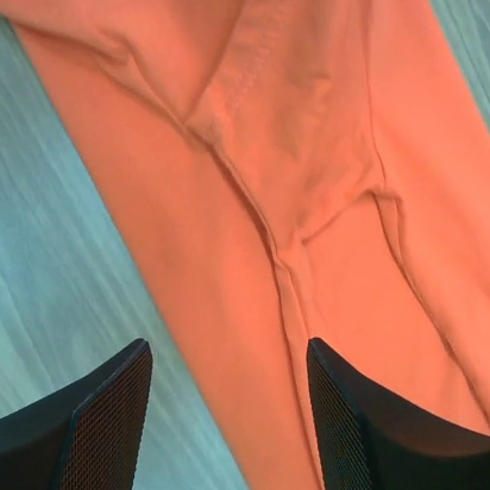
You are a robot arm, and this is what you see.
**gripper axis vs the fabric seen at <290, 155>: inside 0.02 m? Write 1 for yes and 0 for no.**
0

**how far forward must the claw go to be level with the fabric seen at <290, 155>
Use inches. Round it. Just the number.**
6

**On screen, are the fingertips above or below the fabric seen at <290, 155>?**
below

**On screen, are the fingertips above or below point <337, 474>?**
above

